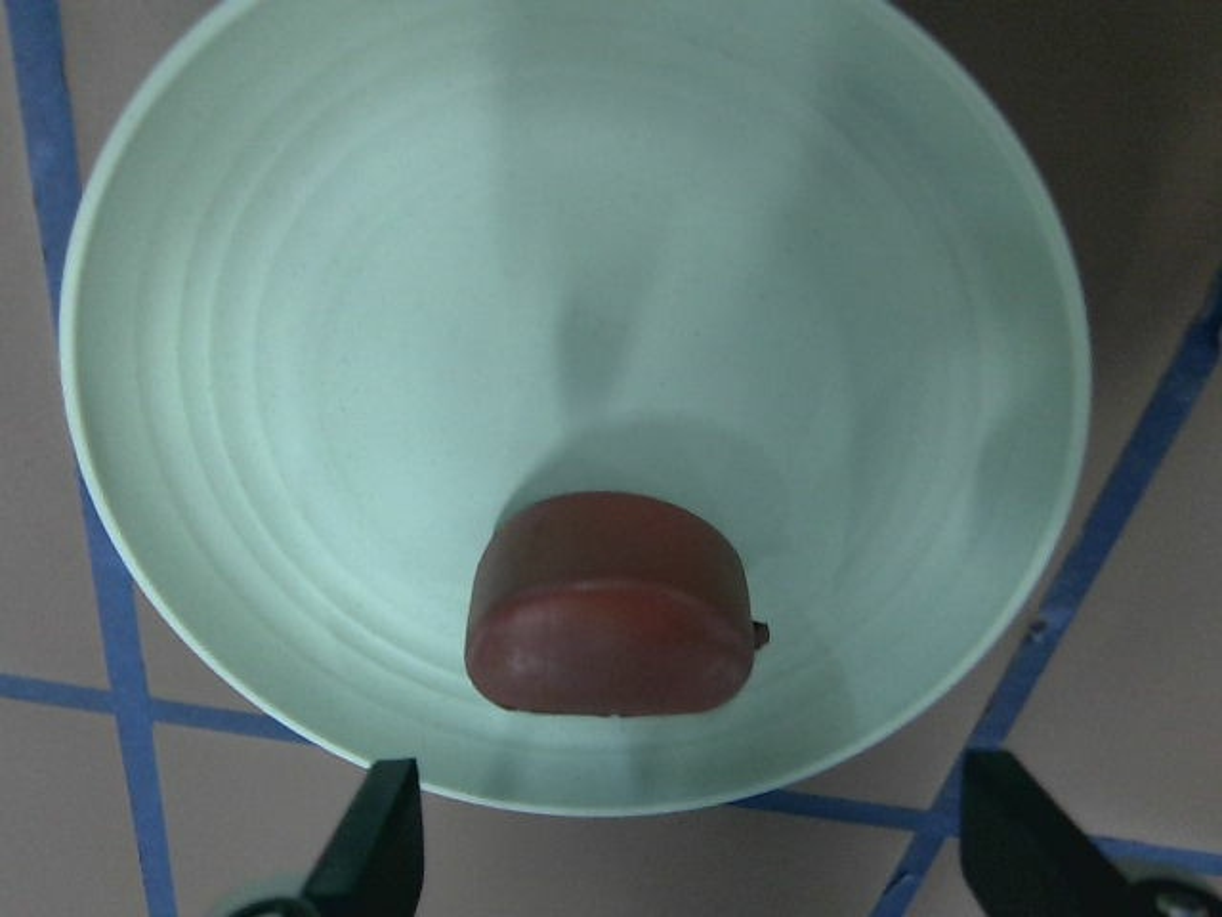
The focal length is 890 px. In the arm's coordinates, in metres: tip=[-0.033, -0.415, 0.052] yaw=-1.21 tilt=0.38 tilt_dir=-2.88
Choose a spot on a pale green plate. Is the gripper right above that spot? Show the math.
Pale green plate: at (422, 268)
Going straight down, the gripper lands at: (681, 678)
Offset right in the image ≈ -0.052 m
Offset up in the image ≈ 0.078 m
Image right, in the arm's axes = (cos(yaw), sin(yaw)) = (cos(-1.21), sin(-1.21)) = (0.353, -0.936)
Image up, in the arm's axes = (-sin(yaw), cos(yaw)) = (0.936, 0.353)
Move = offset right * image right + offset up * image up = -0.052 * (0.353, -0.936) + 0.078 * (0.936, 0.353) = (0.055, 0.076) m
New position = tip + move = (-0.033, -0.415) + (0.055, 0.076) = (0.022, -0.339) m
Distance to move = sqrt(0.055^2 + 0.076^2) = 0.094 m
Lined up (within 0.02 m)? 0.094 >= 0.02, so no
